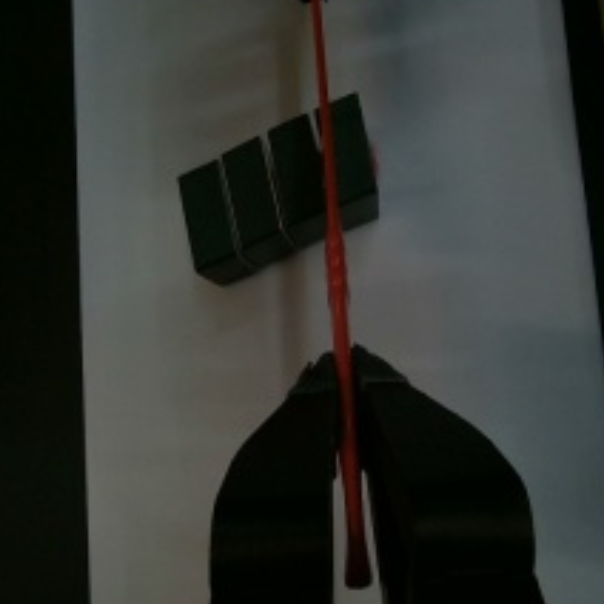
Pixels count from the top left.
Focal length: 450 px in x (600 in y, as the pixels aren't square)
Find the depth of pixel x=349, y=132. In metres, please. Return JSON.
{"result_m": 0.202}

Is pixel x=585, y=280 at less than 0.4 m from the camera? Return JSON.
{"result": true}

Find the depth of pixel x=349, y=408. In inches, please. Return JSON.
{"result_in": 4.4}

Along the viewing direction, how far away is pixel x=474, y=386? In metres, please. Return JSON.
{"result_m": 0.217}

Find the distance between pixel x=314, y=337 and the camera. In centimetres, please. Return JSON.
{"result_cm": 23.6}

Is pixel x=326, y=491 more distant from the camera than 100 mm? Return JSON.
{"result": false}

